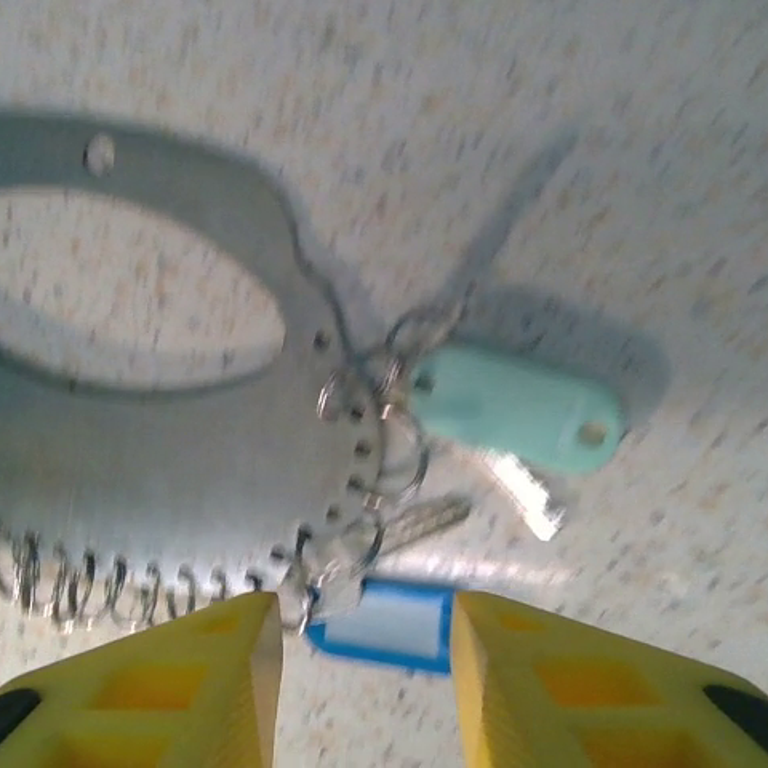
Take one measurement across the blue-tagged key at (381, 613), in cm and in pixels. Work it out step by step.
Physical size ≈ 2.3 cm
Opposite edges: (376, 663), (385, 579)
Apparent size = sqrt((385 - 376)^2 + (663 - 579)^2) = 84 px
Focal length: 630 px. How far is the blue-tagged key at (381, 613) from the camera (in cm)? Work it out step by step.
Distance from the camera = focal length * physical size / apparent size = 630 * 2.3 / 84 = 17.2 cm
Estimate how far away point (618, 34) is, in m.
0.128
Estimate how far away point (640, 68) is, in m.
0.128
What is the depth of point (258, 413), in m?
0.161
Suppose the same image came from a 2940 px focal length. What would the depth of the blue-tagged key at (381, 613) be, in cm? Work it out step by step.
Distance from the camera = focal length * physical size / apparent size = 2940 * 2.3 / 84 = 80.5 cm
